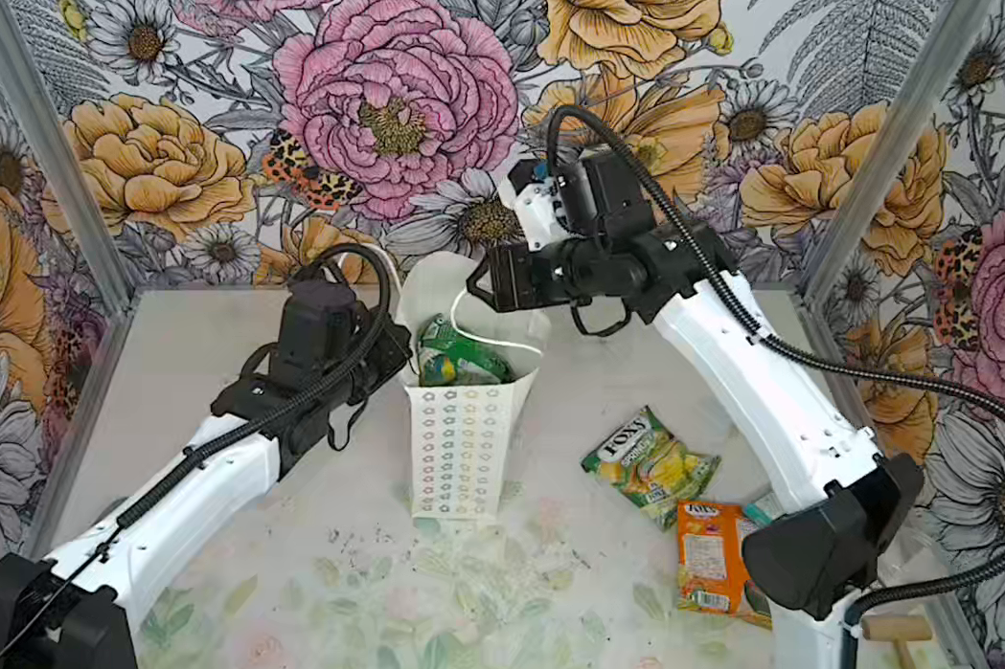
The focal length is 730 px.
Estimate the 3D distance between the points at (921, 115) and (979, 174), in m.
0.14
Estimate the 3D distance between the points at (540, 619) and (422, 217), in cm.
62.8
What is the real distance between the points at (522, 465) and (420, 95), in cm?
53.5
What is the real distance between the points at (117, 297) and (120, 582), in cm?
91.1
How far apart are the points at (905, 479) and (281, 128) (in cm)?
87.1
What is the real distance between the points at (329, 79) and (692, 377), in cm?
66.5
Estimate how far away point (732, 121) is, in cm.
104.2
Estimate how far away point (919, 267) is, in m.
1.02
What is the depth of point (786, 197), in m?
1.14
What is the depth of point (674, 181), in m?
1.12
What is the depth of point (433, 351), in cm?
94.3
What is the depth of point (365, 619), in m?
0.88
